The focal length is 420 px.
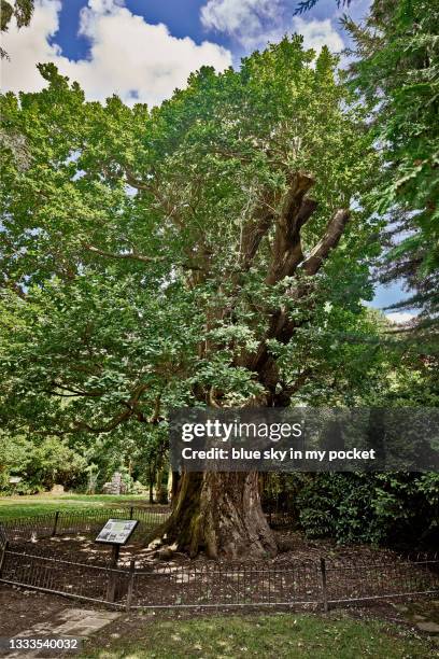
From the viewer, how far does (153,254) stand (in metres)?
11.1

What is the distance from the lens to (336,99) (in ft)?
36.7

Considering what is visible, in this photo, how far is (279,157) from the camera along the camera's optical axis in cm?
1117

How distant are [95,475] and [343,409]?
84.9 ft

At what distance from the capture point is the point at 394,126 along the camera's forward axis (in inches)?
161

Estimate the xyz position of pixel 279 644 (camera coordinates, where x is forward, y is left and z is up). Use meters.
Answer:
(5.53, -0.78, -4.11)

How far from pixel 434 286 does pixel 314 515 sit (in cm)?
747

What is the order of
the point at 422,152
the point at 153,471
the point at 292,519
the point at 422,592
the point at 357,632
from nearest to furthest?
the point at 422,152 < the point at 357,632 < the point at 422,592 < the point at 292,519 < the point at 153,471

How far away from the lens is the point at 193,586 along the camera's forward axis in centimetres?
812

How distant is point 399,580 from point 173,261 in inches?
324

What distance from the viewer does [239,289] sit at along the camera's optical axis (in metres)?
10.2

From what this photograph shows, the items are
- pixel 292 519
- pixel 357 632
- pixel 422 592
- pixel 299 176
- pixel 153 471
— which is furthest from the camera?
pixel 153 471

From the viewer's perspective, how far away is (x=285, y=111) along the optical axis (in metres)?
10.4

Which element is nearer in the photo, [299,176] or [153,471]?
[299,176]

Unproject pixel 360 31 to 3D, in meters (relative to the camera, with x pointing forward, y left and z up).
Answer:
(9.34, -3.12, 6.56)

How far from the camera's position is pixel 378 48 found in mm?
8250

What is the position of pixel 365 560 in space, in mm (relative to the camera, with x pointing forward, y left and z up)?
(9859, -3393, -5372)

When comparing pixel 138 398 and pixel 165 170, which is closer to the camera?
pixel 138 398

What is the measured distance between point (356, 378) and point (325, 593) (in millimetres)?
5197

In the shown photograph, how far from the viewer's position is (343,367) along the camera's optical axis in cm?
1061

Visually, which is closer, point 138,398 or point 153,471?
point 138,398

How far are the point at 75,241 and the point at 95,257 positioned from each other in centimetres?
122

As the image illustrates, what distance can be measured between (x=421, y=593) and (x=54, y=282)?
28.2ft
